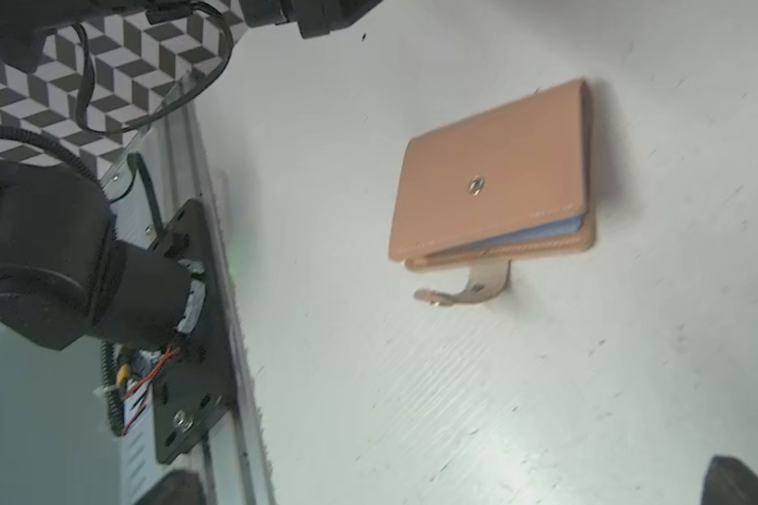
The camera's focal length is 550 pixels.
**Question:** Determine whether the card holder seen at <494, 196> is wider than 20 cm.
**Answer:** nope

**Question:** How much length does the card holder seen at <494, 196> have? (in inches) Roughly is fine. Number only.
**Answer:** 4

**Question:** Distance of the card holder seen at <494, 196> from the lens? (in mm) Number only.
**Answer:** 247

